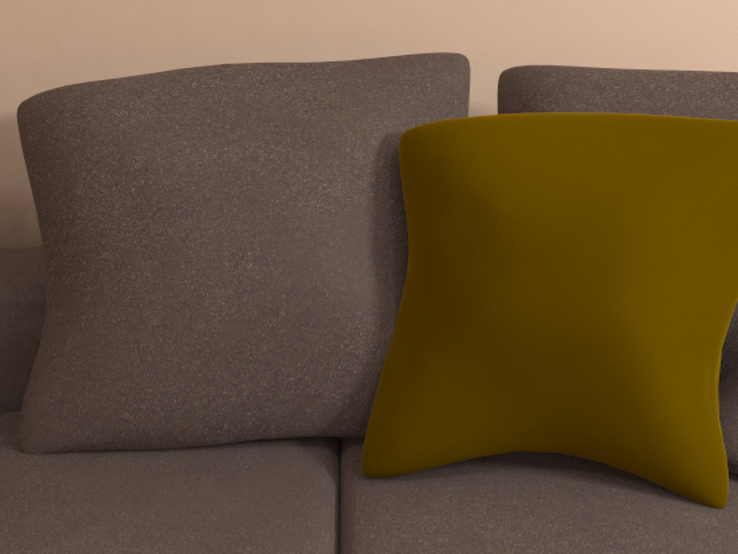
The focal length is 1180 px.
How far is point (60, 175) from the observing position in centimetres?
195

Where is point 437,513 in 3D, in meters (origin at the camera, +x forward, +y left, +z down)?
(1.68, -0.10, 0.33)

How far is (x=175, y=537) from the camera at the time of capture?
1.67 metres

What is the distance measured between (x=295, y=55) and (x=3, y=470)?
1006 mm

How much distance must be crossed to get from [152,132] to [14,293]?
0.44 meters

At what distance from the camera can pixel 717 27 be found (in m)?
2.42

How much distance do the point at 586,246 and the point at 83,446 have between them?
88cm

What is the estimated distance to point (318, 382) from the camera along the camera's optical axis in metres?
1.86

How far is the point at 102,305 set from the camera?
1.90 meters

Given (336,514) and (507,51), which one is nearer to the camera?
(336,514)

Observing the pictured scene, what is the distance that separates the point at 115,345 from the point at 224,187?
30 centimetres

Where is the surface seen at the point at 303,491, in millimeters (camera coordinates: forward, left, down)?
(1785, 96, 318)

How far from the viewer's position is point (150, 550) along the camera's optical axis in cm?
164

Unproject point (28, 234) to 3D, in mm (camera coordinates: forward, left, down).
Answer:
(2552, 716, -92)

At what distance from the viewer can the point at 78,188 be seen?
1.92 metres

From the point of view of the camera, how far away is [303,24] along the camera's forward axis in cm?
240

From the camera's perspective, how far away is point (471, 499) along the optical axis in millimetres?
1694

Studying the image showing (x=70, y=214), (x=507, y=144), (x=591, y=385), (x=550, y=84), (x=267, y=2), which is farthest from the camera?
(x=267, y=2)

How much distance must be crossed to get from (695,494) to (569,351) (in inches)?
10.0

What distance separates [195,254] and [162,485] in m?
0.35

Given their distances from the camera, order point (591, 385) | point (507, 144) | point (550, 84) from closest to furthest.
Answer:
point (591, 385)
point (507, 144)
point (550, 84)

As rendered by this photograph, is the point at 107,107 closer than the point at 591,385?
No

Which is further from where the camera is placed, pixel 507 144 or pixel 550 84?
pixel 550 84
